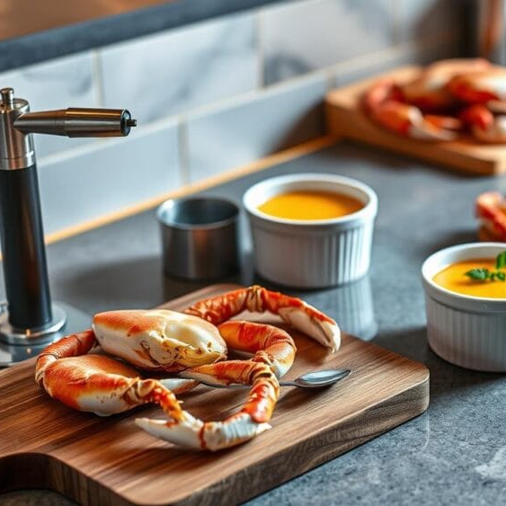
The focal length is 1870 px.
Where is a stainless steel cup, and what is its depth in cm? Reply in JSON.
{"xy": [199, 237], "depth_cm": 139.0}
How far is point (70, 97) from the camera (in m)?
1.474
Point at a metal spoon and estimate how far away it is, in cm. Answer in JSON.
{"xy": [301, 380], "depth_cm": 119.2}
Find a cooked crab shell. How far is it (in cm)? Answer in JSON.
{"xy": [158, 339], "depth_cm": 119.2}
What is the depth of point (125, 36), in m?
1.503
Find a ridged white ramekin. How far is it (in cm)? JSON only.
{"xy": [493, 318], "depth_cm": 123.7}
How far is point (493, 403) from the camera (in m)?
1.227
